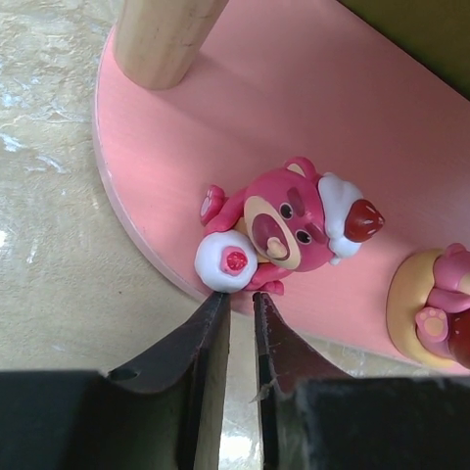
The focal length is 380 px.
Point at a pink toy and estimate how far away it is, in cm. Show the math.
Pixel: (299, 219)
Endpoints: (265, 173), (299, 272)
Size in the image = sqrt((299 - 265)**2 + (272 - 173)**2) = 105 px
Actual size ~ 3.5 cm
Distance from the camera = focal length * actual size / size in the image = 380 * 3.5 / 105 = 12.7 cm
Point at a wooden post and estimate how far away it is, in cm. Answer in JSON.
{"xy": [162, 34], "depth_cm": 12.1}
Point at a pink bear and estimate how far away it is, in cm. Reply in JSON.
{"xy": [466, 274], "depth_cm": 17.9}
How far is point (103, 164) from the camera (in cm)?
14.2
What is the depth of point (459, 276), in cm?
17.9
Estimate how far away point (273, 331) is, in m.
0.10
